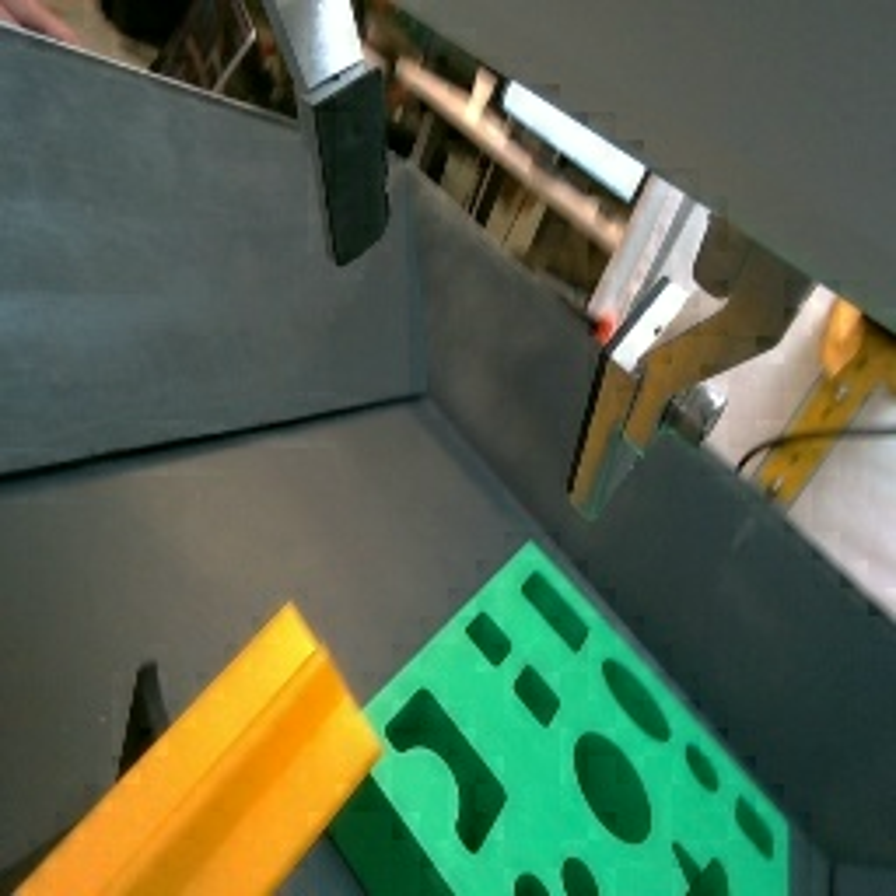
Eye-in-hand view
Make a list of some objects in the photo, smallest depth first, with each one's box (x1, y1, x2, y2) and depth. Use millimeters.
- black plastic part: [304, 63, 388, 266], 143 mm
- yellow plastic block: [18, 606, 382, 896], 166 mm
- black plastic part: [119, 662, 168, 777], 208 mm
- green shape sorting block: [332, 546, 791, 896], 310 mm

